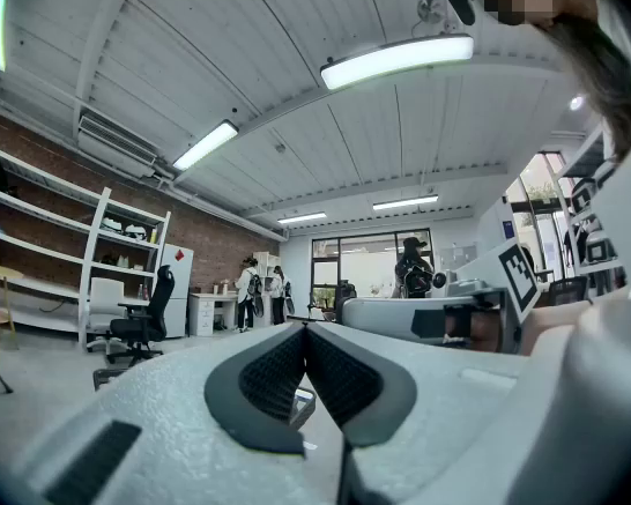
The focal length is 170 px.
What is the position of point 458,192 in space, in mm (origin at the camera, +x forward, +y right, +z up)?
(3193, 3201, 1270)

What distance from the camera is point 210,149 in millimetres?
1636

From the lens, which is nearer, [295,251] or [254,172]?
[254,172]

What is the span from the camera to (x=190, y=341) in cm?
231.7

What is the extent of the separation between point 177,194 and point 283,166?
6.903 feet

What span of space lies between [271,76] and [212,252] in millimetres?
3574

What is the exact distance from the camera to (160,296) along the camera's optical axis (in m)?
1.538

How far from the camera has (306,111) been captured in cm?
139.0

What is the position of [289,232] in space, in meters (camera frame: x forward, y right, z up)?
(5.694, -0.857, 0.647)

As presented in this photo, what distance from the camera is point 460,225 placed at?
13.215 feet

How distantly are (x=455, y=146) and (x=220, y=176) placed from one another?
12.923 feet

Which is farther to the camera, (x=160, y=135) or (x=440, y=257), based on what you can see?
(x=440, y=257)

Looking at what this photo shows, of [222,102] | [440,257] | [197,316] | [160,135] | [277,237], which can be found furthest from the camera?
[277,237]

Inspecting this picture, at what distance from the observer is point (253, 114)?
1.604 metres

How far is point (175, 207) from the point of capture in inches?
110.44

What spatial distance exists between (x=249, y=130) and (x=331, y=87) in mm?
1025

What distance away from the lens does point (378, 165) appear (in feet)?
8.408

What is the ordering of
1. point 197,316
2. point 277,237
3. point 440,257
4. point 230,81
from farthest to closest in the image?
point 277,237 > point 440,257 > point 197,316 > point 230,81

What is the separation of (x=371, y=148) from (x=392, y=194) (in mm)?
1553

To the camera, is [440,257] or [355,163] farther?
[440,257]

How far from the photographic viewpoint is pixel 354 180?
3008 millimetres

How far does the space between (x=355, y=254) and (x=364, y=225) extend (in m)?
0.908

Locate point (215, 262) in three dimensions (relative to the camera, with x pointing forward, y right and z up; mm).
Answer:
(3701, -2305, -270)
